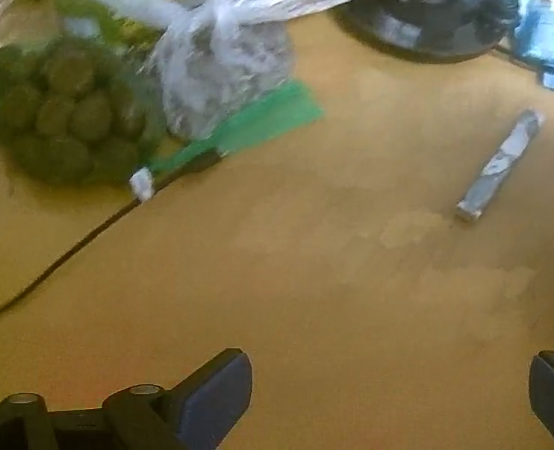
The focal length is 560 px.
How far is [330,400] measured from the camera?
0.293 metres

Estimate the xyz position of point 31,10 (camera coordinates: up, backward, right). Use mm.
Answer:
(202, -474, -247)

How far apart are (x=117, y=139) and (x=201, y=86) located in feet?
0.235

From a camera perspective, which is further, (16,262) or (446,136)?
(446,136)

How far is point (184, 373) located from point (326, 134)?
0.193m

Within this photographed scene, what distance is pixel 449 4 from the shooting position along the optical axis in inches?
17.33

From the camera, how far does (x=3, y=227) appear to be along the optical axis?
353 mm

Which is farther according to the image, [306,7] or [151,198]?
[306,7]

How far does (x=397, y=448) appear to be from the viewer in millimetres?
278

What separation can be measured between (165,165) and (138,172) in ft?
0.097

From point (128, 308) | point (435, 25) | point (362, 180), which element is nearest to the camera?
point (128, 308)

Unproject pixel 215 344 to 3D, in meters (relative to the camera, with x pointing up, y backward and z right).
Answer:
(-0.067, -0.312, -0.037)

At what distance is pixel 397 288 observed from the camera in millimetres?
328

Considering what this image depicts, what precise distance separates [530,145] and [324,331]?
0.714ft

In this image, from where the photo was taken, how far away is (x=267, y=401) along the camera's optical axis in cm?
29.4

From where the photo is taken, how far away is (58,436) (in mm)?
92

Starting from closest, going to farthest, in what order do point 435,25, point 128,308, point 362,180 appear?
point 128,308 → point 362,180 → point 435,25

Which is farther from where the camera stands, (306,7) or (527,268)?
(306,7)

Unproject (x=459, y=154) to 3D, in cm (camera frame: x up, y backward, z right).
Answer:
(5.1, -38.2, 13.0)

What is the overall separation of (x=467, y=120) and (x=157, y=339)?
0.894 ft

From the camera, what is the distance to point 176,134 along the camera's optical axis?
37.9 centimetres

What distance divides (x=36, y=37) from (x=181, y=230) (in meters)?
0.258

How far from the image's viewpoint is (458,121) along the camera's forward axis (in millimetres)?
399
